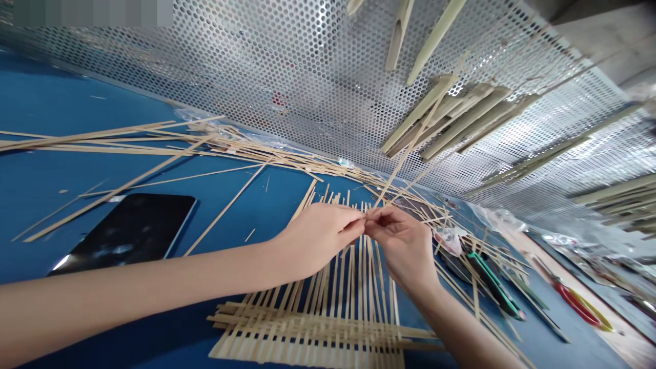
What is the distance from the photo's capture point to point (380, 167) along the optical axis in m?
0.584

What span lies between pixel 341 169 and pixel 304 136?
0.177m

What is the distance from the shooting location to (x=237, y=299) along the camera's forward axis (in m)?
0.176

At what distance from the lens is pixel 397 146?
1.617 feet

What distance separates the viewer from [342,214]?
14.7 cm

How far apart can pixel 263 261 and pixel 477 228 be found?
0.731 m

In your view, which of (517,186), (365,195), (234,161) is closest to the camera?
(234,161)

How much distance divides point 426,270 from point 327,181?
12.39 inches

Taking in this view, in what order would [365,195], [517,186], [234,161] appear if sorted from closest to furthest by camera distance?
[234,161] < [365,195] < [517,186]

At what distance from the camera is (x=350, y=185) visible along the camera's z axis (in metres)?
0.454

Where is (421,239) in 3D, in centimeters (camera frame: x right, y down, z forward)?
(9.7, 7.9, 17.1)

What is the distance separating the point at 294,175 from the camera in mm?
392

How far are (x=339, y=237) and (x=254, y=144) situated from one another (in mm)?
403

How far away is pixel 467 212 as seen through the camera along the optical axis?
67.0 cm

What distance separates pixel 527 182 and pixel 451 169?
1.100 feet

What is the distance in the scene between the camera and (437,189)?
0.668m

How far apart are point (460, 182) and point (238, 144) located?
0.785m

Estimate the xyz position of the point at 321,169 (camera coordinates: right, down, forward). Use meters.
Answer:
(-0.027, -0.055, 0.456)

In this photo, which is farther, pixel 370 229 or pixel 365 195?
pixel 365 195

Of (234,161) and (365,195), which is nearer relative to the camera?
(234,161)

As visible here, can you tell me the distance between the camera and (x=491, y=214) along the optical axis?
75.4 centimetres

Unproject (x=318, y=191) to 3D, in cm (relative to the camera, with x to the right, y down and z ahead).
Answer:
(-2.9, 2.5, 38.4)
